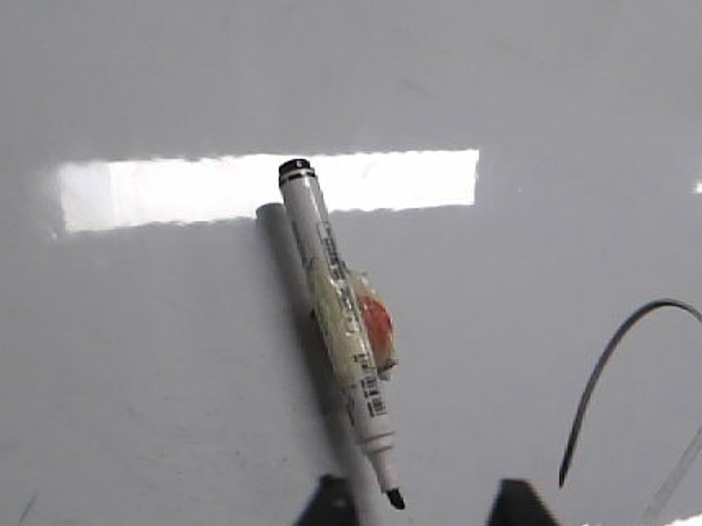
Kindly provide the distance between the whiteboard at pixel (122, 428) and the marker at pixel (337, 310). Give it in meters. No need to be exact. Roughly 0.08 m
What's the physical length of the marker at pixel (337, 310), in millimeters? Roughly 132 mm
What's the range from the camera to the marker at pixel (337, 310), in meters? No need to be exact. Roughly 0.29 m
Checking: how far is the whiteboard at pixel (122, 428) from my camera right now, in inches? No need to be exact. Roughly 10 in
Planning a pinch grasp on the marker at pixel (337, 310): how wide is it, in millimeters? Roughly 15 mm
